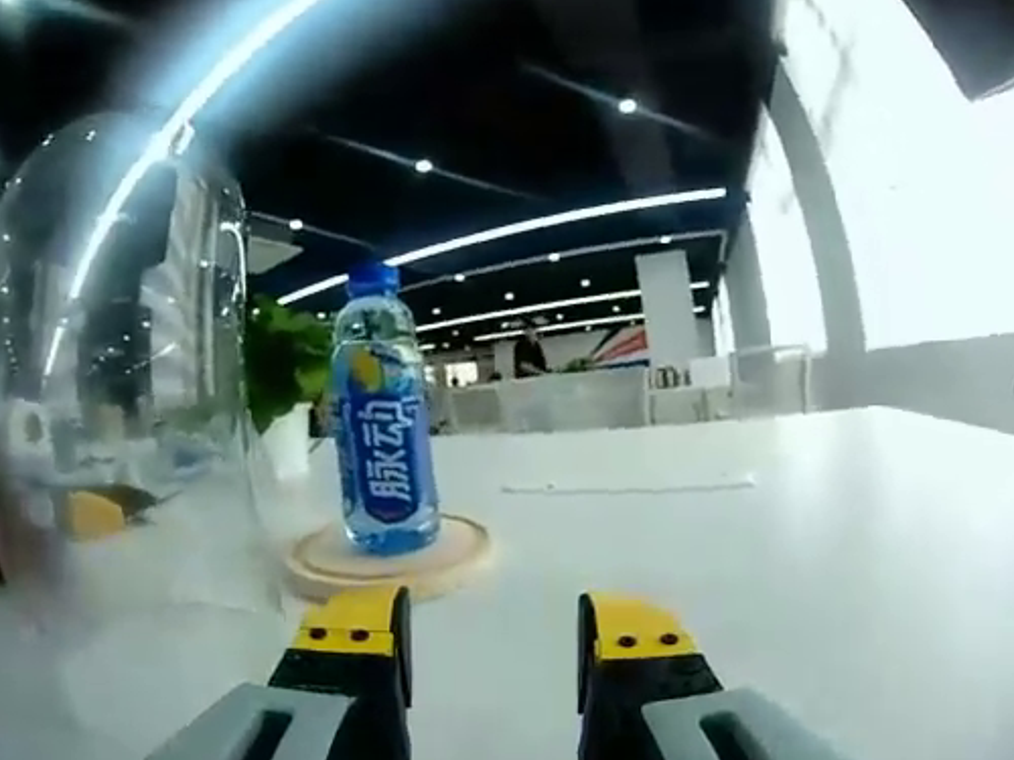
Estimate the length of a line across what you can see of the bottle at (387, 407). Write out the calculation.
Actual size ≈ 6.2 cm
Edges: (336, 413), (425, 404)
Size in pixels = √((425 - 336)² + (413 - 404)²) = 89 px
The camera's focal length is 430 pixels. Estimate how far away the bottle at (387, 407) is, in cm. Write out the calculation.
Distance = focal length × actual size / size in pixels = 430 × 6.2 / 89 = 30.0 cm
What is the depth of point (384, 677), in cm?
6.5
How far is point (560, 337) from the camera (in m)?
4.788
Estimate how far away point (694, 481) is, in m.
0.442
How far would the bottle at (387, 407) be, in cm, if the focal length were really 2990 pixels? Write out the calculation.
Distance = focal length × actual size / size in pixels = 2990 × 6.2 / 89 = 208.3 cm
